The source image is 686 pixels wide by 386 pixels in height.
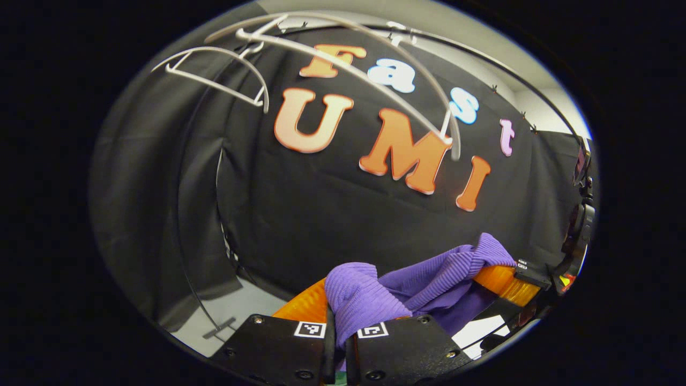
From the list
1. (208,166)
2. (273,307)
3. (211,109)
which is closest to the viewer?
(211,109)

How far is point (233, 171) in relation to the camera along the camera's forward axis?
726 mm

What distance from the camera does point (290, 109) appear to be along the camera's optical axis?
0.648 meters

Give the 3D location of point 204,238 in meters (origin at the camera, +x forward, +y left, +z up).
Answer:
(0.651, 0.715, -0.258)

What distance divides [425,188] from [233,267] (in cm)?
119.9

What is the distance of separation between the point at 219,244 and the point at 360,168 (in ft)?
2.909

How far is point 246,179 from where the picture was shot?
0.745 meters

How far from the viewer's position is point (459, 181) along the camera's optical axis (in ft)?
2.094

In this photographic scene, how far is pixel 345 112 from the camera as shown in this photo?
630mm

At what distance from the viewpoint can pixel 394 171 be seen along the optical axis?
2.121ft

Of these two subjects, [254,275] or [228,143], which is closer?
[228,143]

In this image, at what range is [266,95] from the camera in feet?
2.038

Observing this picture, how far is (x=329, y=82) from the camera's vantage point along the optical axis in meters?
0.610

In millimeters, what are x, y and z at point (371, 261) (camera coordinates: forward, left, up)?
(730, -132, -347)

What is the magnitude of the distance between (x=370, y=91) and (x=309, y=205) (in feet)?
2.039

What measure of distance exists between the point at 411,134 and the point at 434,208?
37.0 cm

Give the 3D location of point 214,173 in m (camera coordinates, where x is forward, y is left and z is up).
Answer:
(0.665, 0.628, 0.121)

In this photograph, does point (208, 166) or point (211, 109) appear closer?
point (211, 109)

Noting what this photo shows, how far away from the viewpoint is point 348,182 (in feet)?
2.233

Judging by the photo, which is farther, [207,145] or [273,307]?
[273,307]

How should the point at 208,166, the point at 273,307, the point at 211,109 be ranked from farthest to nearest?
the point at 273,307 → the point at 208,166 → the point at 211,109

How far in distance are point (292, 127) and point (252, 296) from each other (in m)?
1.146

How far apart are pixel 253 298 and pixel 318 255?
24.48 inches
